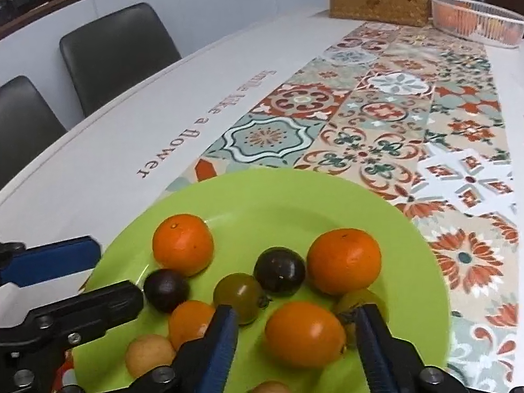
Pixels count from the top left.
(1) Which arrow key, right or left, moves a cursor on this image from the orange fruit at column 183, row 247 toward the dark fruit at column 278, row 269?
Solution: right
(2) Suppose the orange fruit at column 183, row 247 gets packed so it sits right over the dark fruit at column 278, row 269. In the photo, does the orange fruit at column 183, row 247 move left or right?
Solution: right
